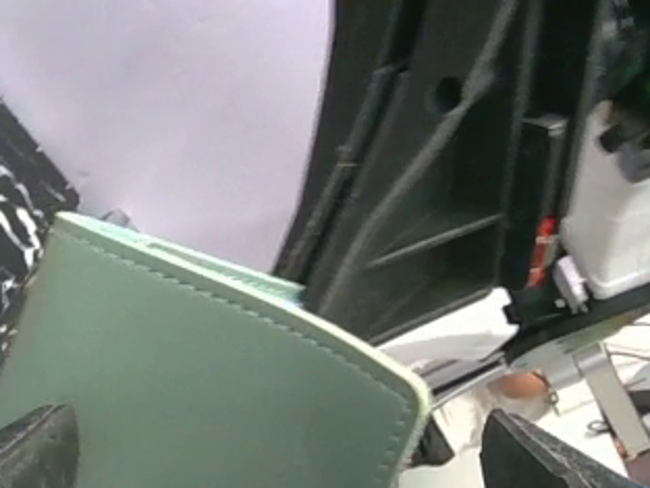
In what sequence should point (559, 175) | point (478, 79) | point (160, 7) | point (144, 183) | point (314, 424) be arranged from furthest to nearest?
point (144, 183), point (160, 7), point (559, 175), point (478, 79), point (314, 424)

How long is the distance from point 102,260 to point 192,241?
24.64 inches

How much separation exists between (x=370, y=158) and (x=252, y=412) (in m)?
0.090

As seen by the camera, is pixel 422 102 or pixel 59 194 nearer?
pixel 422 102

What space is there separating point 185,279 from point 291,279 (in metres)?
0.067

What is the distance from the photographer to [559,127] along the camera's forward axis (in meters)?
0.221

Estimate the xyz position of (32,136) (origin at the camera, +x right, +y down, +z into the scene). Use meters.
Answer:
(-0.247, -0.090, 0.686)

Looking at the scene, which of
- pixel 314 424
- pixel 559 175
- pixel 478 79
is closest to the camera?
pixel 314 424

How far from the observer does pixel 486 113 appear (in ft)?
0.721

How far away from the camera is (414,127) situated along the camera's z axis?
20.2 cm

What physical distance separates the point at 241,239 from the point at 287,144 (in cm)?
10.4

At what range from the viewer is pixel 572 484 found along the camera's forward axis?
104 millimetres

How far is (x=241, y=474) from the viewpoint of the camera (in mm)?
131

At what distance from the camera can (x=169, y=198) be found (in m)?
0.737

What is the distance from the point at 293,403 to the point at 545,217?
12.4cm

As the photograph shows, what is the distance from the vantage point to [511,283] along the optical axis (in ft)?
0.783

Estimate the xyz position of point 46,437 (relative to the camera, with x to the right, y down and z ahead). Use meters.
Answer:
(-0.044, 0.031, 0.126)

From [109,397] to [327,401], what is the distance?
0.038 m

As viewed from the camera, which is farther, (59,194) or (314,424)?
(59,194)

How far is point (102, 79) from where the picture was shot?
2.248 feet

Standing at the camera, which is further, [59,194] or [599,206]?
[59,194]

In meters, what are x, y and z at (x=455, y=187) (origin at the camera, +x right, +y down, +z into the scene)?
(0.036, -0.015, 0.231)

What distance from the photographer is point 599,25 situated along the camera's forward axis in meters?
0.216
